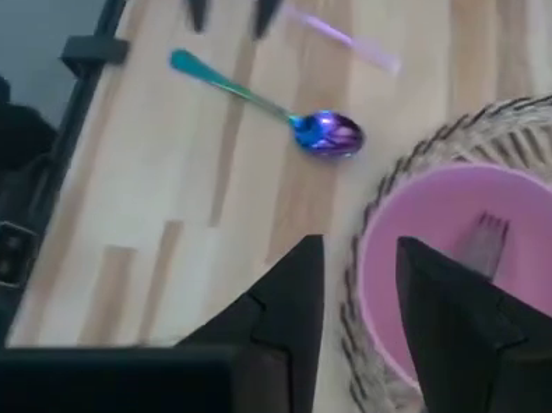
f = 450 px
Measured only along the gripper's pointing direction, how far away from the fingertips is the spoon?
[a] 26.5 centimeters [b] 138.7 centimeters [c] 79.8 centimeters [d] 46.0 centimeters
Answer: a
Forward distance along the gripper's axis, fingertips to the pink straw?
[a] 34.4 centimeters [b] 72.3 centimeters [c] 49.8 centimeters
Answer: a
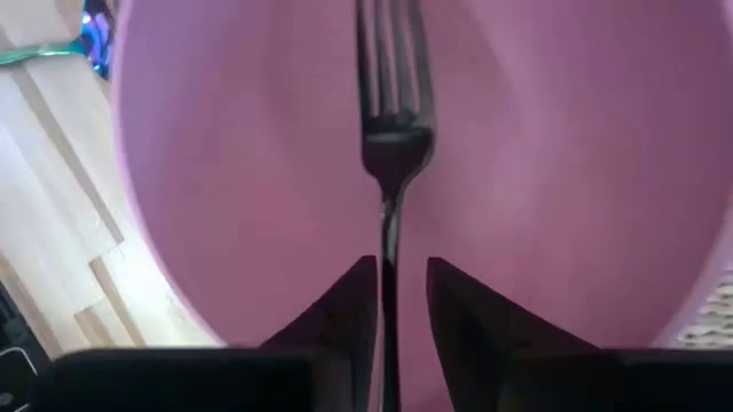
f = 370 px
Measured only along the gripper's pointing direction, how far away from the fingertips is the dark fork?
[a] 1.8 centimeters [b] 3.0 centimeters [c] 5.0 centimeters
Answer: c
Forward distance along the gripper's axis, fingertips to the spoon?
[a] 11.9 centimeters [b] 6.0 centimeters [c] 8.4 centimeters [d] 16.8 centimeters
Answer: a
